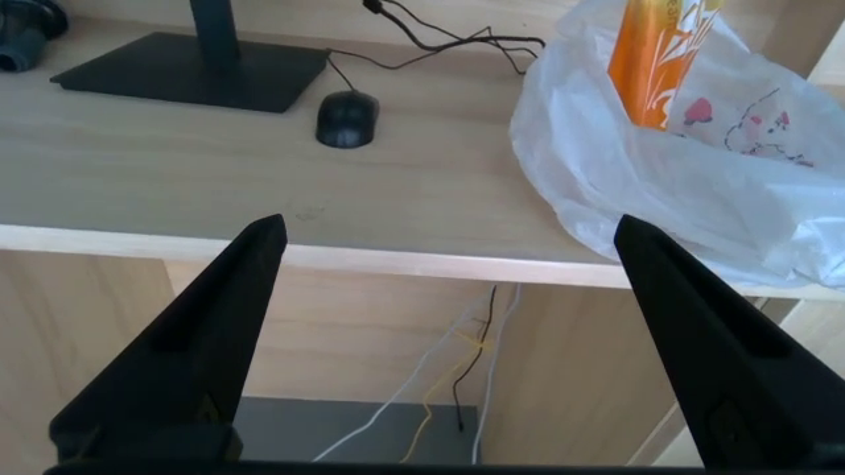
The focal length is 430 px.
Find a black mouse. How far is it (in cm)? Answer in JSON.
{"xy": [347, 116], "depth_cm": 36.3}
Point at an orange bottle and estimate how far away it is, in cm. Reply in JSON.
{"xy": [667, 25], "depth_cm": 31.0}
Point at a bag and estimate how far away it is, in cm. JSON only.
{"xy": [732, 180], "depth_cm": 19.1}
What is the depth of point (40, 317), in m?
0.571
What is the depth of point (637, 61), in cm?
33.2
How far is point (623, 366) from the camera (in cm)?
47.8
